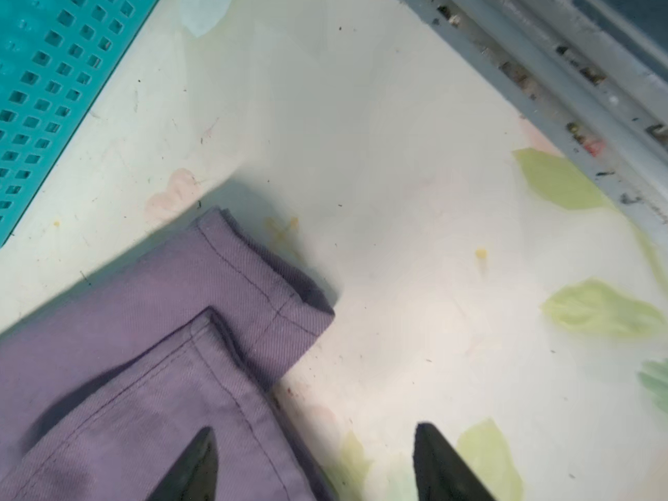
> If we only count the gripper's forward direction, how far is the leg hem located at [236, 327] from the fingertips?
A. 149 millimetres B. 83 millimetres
B.
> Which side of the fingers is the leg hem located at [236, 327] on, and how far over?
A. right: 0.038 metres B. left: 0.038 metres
B.
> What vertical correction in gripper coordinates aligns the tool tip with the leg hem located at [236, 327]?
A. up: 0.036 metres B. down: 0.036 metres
B.
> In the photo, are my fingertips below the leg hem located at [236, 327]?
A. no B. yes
B.
